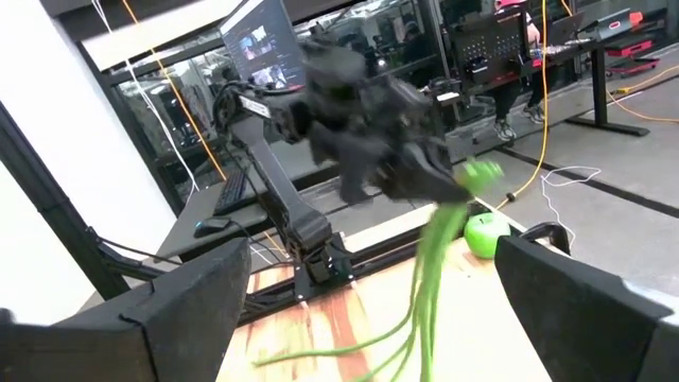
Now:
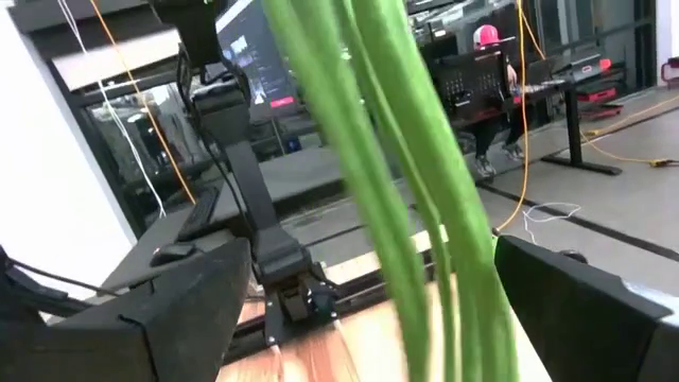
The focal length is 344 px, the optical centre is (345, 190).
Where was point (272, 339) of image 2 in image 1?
[300, 296]
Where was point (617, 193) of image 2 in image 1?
[641, 155]
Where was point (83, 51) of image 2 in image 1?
[109, 31]
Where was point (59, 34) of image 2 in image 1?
[85, 15]
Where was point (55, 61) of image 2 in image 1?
[84, 42]
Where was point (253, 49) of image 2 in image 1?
[271, 38]
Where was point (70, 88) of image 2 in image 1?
[100, 69]
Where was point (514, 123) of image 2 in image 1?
[535, 85]
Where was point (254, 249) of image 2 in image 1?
[283, 225]
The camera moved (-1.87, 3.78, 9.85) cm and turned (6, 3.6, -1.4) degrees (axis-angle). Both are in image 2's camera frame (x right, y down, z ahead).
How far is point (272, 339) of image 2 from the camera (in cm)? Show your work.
Same point in image 1: (300, 296)
Lens distortion: small
With the camera's turn undone = (300, 296) rotated by (-6, -3.6, 1.4) degrees = (272, 337)
Disparity in y = 337 - 339 = -2 px, too small to triangulate
Depth ≈ 55.0 cm
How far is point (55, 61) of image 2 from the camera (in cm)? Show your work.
Same point in image 1: (84, 42)
Lens distortion: small
With the camera's turn undone = (84, 42) rotated by (-6, -3.6, 1.4) degrees = (63, 70)
Disparity in y = 70 - 61 = 9 px, too small to triangulate
Depth ≈ 286.5 cm
